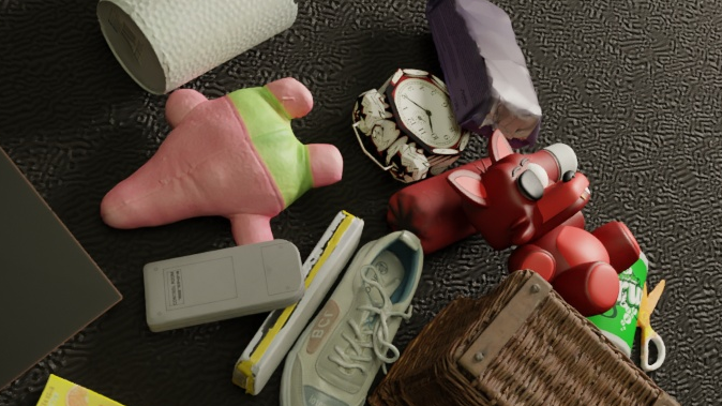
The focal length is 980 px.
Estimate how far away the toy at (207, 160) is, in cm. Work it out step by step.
Edge pixels: (100, 201), (342, 175)
Real span parallel to the image plane ≈ 23.9 cm
Apparent span = √((342 - 100)² + (201 - 175)²) = 243 px
Distance from the camera = focal length · real span / apparent span = 980 · 23.9 / 243 = 96.4 cm
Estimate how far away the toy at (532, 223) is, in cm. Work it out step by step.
Edge pixels: (489, 140), (619, 292)
Real span parallel to the image plane ≈ 20.0 cm
Apparent span = √((619 - 489)² + (292 - 140)²) = 200 px
Distance from the camera = focal length · real span / apparent span = 980 · 20.0 / 200 = 98.0 cm
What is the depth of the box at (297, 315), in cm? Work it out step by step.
Edge pixels: (357, 217), (240, 388)
Real span parallel to the image plane ≈ 20.3 cm
Apparent span = √((357 - 240)² + (388 - 217)²) = 207 px
Distance from the camera = focal length · real span / apparent span = 980 · 20.3 / 207 = 96.1 cm
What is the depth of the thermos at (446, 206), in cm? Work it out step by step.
Edge pixels: (413, 233), (564, 143)
Real span parallel to the image plane ≈ 19.1 cm
Apparent span = √((564 - 413)² + (233 - 143)²) = 176 px
Distance from the camera = focal length · real span / apparent span = 980 · 19.1 / 176 = 106.4 cm
